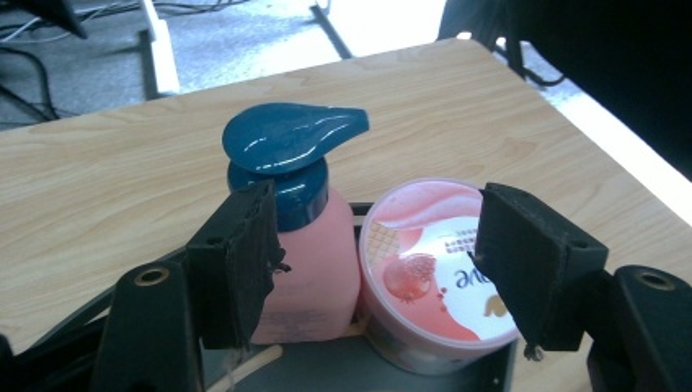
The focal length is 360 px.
Is the pink lidded tub located at (433, 273) nearer to the camera than the pink pump bottle located at (302, 252), or the other way round? pink pump bottle
From this vantage point, how far off is the dark grey tray located at (343, 368) (cm)? Just the number. 21.0
From the camera's point of view, which is nearer: pixel (44, 257) or pixel (129, 56)? pixel (44, 257)
Depth check: which is nearer the camera, pixel (412, 329) or pixel (589, 38)? pixel (412, 329)
